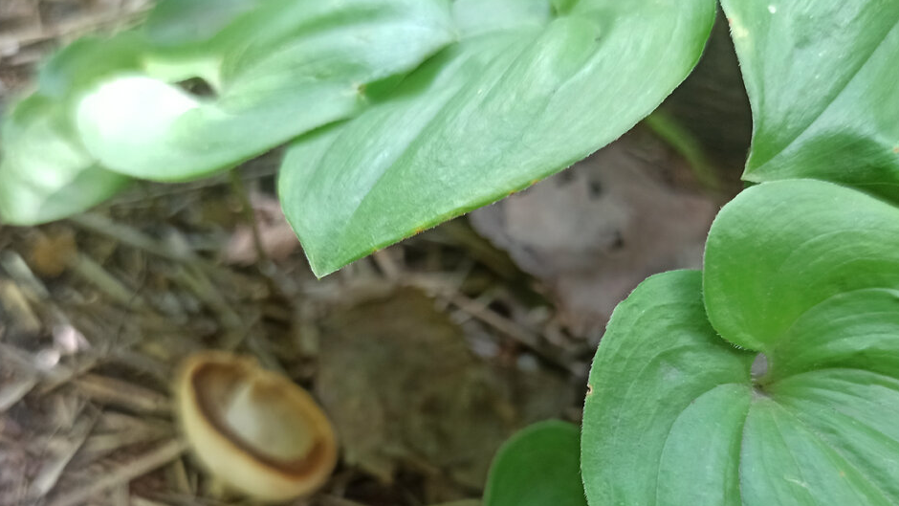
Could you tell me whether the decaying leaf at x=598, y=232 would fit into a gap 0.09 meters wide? Yes
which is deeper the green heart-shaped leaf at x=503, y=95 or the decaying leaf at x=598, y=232 The decaying leaf lies farther out.
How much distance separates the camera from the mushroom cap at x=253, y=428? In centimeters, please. Approximately 16 centimeters.
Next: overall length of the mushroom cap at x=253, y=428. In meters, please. Maybe 0.03 meters.
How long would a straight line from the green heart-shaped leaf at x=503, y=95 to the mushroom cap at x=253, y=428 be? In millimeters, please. Estimated: 73 millimeters.
